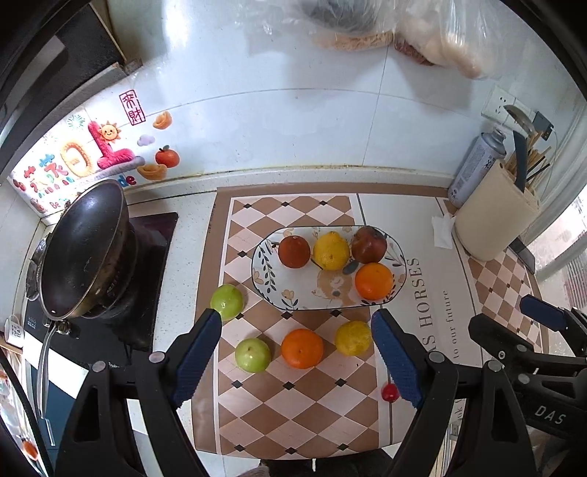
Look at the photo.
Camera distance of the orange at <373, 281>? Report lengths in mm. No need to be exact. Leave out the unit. 337
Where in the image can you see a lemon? <331, 251>
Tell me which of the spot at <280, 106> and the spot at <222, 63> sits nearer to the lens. spot at <222, 63>
